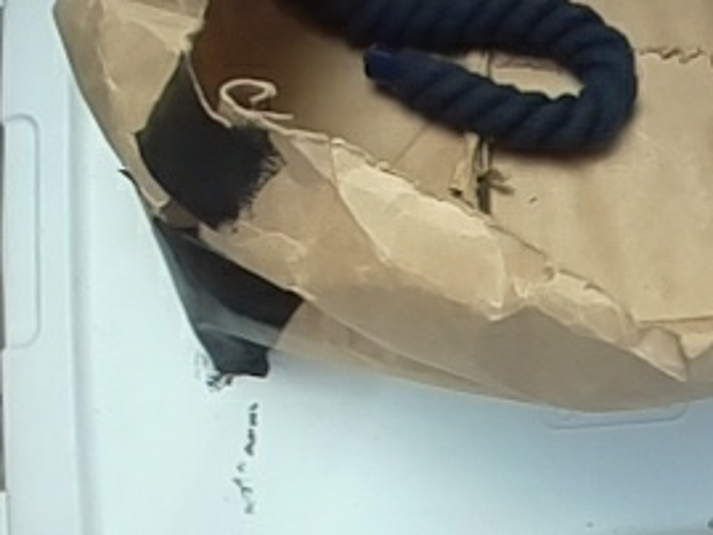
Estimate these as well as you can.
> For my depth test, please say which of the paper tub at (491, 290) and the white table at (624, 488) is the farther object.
The white table.
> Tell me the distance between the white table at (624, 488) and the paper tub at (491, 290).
Approx. 132 mm.
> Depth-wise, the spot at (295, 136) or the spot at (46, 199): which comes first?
The spot at (295, 136).
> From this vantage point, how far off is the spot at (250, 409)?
Approx. 298 mm.
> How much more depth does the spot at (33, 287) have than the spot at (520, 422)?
Approx. 45 mm.
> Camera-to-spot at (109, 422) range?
Approx. 307 mm.
